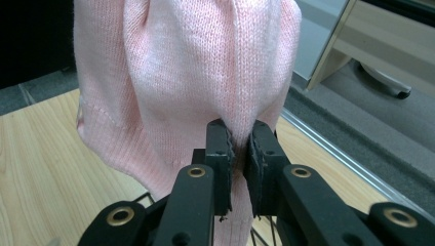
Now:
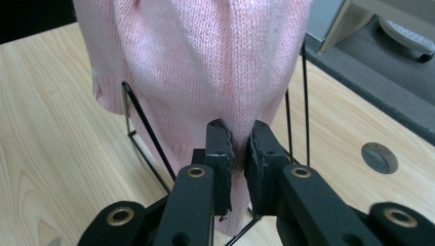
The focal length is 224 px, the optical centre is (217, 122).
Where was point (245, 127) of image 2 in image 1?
moved
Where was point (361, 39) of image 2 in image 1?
[344, 76]
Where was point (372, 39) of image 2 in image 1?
[355, 76]
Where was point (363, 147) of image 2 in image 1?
hidden
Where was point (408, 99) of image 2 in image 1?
[391, 135]
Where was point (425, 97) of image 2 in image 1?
[405, 133]
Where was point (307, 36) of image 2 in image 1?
[294, 74]
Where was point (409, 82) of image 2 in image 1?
[391, 118]
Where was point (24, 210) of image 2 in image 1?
out of view
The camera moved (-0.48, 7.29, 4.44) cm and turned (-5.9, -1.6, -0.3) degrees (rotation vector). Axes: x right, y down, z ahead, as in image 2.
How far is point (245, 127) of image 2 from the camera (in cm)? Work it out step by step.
Same point in image 1: it moved, so can't triangulate
Estimated depth ≈ 9.3 cm
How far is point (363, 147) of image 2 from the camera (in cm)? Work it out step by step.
Same point in image 1: hidden, so can't triangulate
Estimated depth ≈ 32.2 cm
